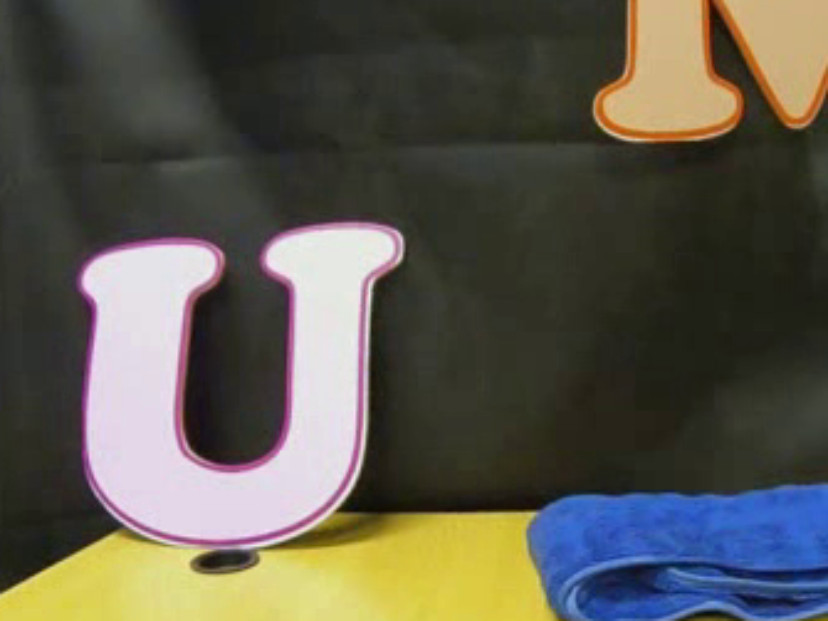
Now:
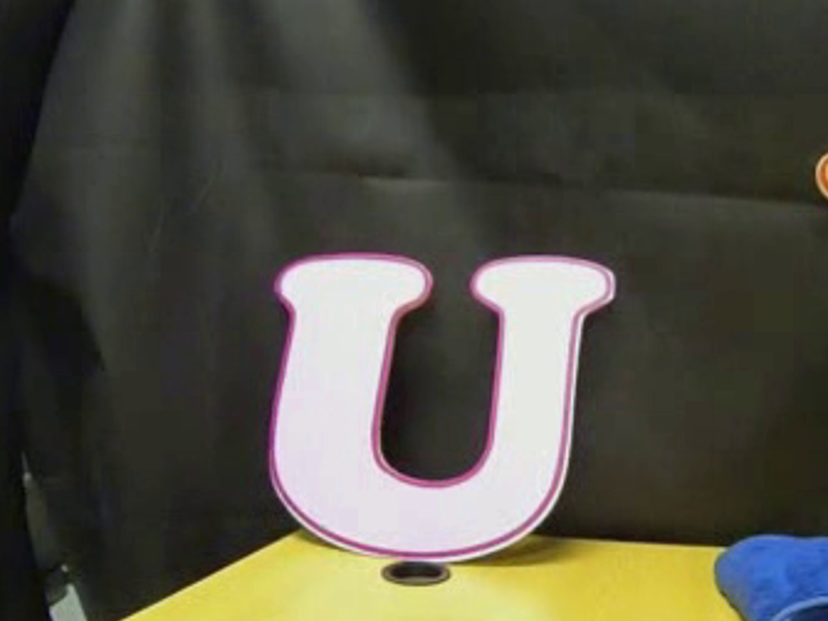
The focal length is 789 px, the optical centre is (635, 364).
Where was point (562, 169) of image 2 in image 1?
[343, 132]
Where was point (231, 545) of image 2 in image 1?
[58, 548]
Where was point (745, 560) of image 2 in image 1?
[549, 524]
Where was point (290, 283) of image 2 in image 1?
[91, 276]
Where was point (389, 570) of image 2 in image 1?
[199, 560]
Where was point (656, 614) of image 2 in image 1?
[463, 589]
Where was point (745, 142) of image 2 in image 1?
[526, 85]
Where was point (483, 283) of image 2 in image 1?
[273, 256]
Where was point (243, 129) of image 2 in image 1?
[37, 127]
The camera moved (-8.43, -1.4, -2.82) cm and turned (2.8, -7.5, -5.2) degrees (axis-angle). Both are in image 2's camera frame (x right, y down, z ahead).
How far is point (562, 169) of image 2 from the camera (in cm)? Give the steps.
Same point in image 1: (343, 132)
Lens distortion: too large to triangulate
Estimated depth ≈ 67.2 cm
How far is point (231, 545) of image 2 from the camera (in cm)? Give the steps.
Same point in image 1: (58, 548)
Lens distortion: too large to triangulate
Estimated depth ≈ 69.2 cm
